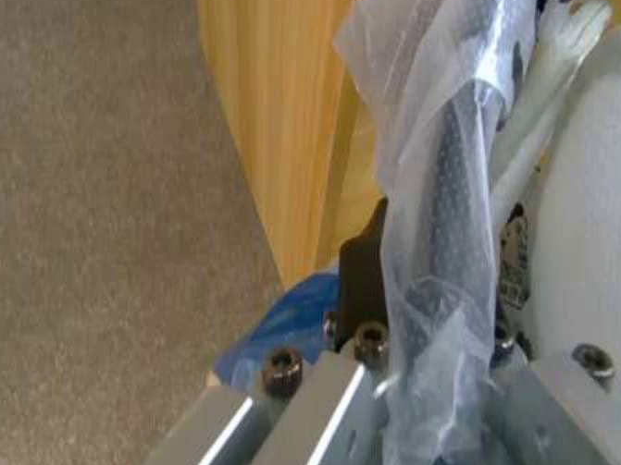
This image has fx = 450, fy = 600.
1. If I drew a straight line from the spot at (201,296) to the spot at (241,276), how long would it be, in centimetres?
4.6
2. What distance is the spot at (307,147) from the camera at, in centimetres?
36.4
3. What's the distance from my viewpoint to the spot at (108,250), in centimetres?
53.4
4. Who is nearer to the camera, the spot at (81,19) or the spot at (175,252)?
spot at (175,252)
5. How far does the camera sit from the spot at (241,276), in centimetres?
53.3
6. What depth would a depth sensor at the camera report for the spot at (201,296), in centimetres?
51.8
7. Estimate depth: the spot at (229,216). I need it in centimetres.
56.9
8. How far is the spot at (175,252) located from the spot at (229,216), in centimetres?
7.1
